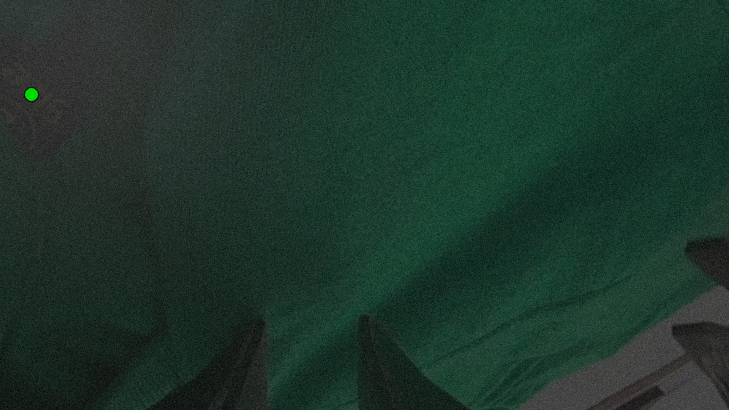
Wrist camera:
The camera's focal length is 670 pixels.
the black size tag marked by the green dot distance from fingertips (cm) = 8.6
